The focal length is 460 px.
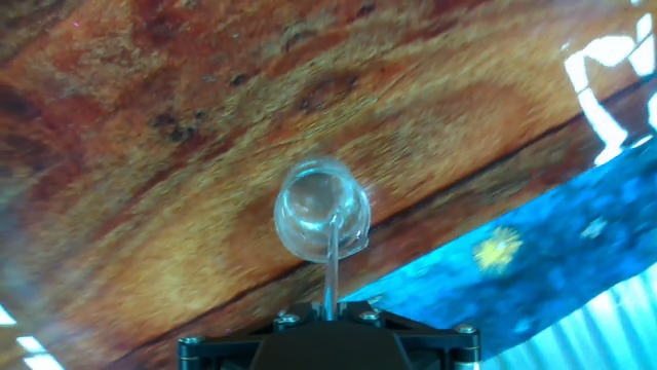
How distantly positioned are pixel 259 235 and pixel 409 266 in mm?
179

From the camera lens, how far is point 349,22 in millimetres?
480

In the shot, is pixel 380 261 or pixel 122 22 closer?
pixel 122 22

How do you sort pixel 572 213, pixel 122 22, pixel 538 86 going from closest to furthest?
pixel 122 22
pixel 538 86
pixel 572 213

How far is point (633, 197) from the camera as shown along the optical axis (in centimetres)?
54.1

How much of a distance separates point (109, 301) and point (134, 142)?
19.1 cm

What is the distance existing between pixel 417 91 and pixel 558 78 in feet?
0.509

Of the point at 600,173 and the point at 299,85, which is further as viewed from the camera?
the point at 600,173

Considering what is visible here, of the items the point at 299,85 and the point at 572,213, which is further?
the point at 572,213

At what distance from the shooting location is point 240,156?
0.507 m

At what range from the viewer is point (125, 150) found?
49.8cm

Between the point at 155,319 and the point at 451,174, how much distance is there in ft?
1.253

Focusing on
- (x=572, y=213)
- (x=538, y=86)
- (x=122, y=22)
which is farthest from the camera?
(x=572, y=213)

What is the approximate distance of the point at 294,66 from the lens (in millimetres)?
487

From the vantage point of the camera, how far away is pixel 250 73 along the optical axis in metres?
0.486

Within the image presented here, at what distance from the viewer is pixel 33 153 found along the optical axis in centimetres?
49.3

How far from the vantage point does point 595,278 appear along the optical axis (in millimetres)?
562

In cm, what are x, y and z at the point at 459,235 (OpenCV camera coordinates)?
(14.8, 5.1, 54.1)

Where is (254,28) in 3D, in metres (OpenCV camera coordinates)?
(-0.081, -0.167, 0.476)

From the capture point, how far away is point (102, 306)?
0.540 metres

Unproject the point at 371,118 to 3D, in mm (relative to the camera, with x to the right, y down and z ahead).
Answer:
(42, -80, 504)

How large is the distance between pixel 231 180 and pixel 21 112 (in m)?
0.225

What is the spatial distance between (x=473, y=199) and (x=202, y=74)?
32.8 cm
